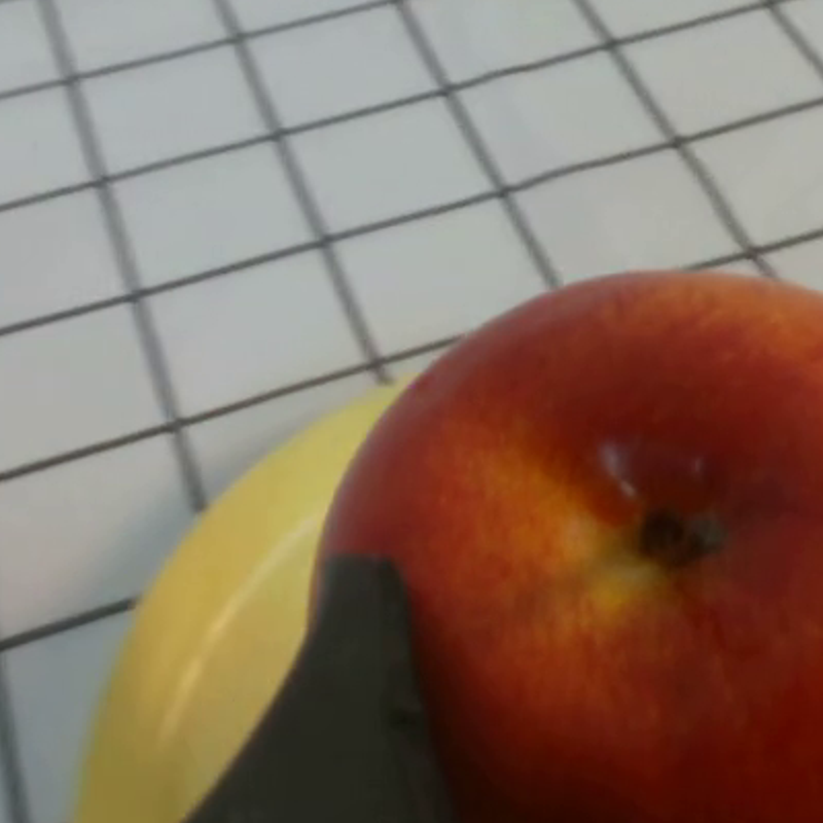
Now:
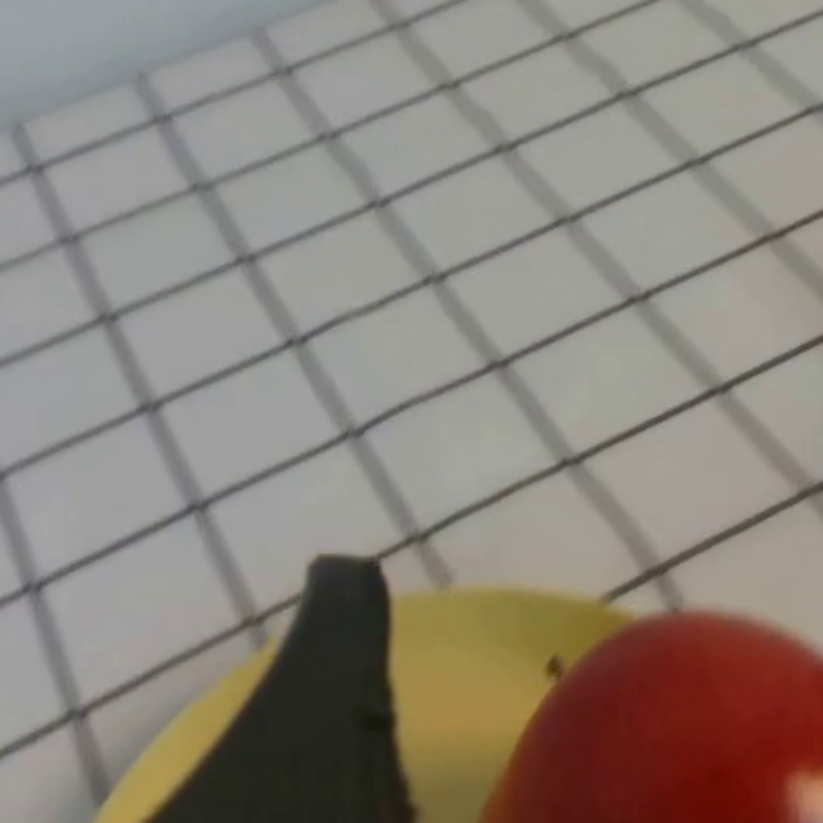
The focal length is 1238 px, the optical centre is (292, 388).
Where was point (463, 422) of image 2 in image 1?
[617, 197]
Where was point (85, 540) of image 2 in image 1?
[175, 265]
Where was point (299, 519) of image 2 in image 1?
[416, 276]
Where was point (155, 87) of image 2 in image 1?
out of view
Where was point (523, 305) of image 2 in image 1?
[703, 77]
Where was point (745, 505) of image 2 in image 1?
out of view
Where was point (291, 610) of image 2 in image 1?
[396, 369]
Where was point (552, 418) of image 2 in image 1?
[720, 205]
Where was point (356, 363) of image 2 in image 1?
[501, 117]
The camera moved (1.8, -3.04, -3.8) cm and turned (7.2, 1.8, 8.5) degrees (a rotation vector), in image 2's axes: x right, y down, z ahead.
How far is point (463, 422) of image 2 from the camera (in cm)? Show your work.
In image 1: (617, 197)
Lens distortion: small
Corrected for the turn = (617, 197) rotated by (-7.2, -1.8, -8.5) degrees = (552, 312)
Shift in y = 312 − 422 = -110 px
Pixels from centre = 312 − 388 = -76 px
Depth = (focal length × move down − pixels from centre × move ahead) ÷ shift = (1238 × (-3.04) − (-76) × (-3.8)) ÷ (-110) = (-3763.52 − 288.8) ÷ (-110) = -4052.32 ÷ (-110) = 36.8 cm
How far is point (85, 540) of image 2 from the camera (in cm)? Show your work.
In image 1: (175, 265)
Lens distortion: small
Corrected for the turn = (175, 265) rotated by (-7.2, -1.8, -8.5) degrees = (131, 442)
Shift in y = 442 − 540 = -98 px
Pixels from centre = 442 − 388 = 54 px
Depth = (focal length × move down − pixels from centre × move ahead) ÷ shift = (1238 × (-3.04) − 54 × (-3.8)) ÷ (-98) = (-3763.52 − (-205.2)) ÷ (-98) = -3558.32 ÷ (-98) = 36.3 cm
